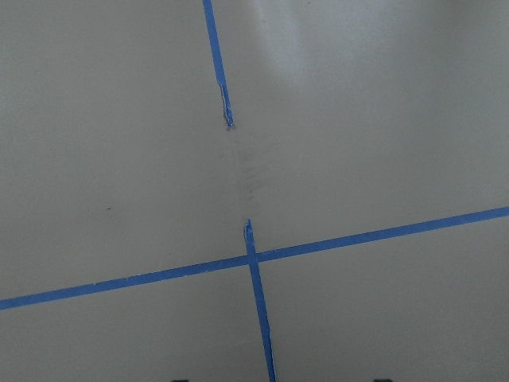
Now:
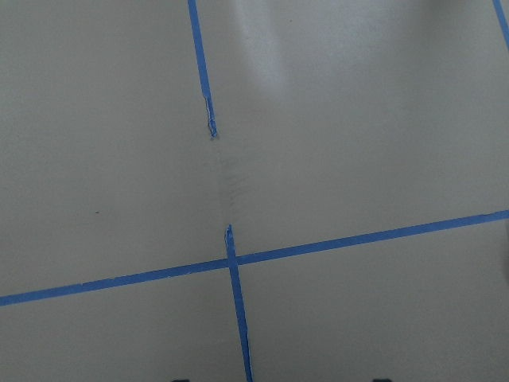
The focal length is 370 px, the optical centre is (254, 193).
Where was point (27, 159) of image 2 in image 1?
[34, 153]
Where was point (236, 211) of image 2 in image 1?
[255, 205]
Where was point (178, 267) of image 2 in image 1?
[195, 265]
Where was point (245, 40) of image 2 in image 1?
[261, 24]
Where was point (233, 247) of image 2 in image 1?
[253, 243]
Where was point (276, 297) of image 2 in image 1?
[299, 295]
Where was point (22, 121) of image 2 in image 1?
[27, 113]
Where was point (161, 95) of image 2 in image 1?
[174, 84]
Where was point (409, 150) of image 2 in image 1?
[437, 138]
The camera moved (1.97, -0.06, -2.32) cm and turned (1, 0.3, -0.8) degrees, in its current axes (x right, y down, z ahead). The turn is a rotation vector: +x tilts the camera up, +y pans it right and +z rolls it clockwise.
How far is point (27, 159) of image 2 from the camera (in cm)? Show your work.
In image 1: (34, 153)
Lens distortion: small
Corrected for the turn = (34, 153) rotated by (-1, -0.3, 0.8) degrees = (32, 156)
Parallax in x = 32 - 27 = 5 px, too small to triangulate
Depth by eye ≈ 43.4 cm
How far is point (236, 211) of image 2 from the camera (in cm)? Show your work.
In image 1: (255, 205)
Lens distortion: small
Corrected for the turn = (255, 205) rotated by (-1, -0.3, 0.8) degrees = (253, 211)
Parallax in x = 253 - 236 = 17 px
Pixels from centre = 253 - 254 = -1 px
Depth = (focal length * move right - pixels from centre * move ahead) / parallax = (370 * 1.97 - (-1) * (-2.32)) / 17 = (728.9 - 2.32) / 17 = 726.58 / 17 = 42.7 cm
